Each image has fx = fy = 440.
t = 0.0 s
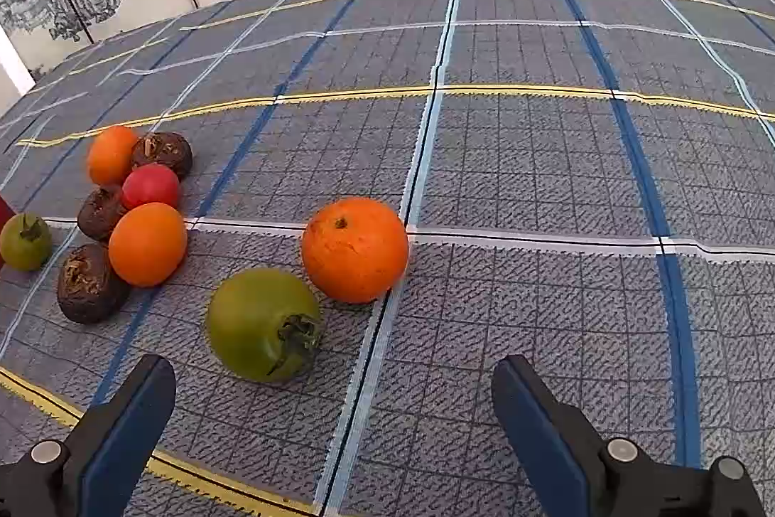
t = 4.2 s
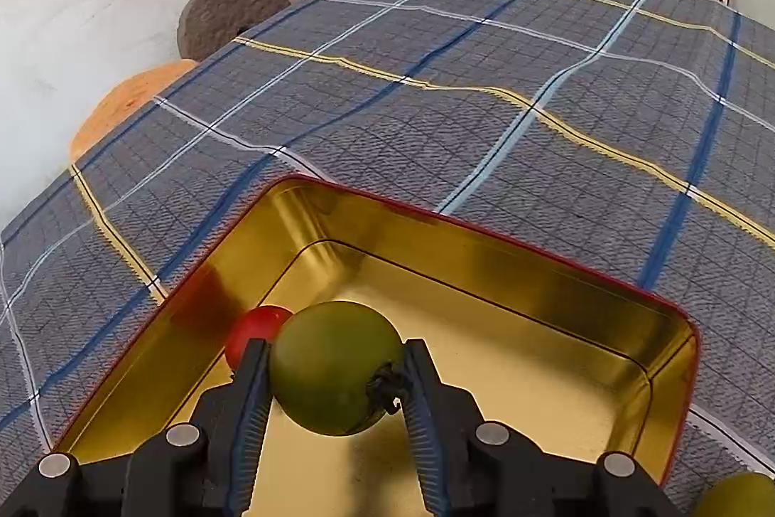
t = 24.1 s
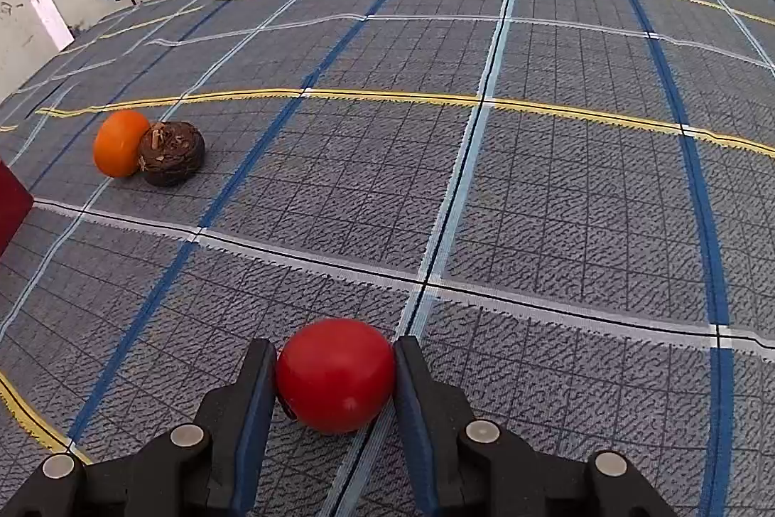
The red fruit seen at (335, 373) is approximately 31mm in width.
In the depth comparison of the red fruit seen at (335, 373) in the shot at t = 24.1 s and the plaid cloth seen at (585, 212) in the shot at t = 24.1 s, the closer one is the red fruit.
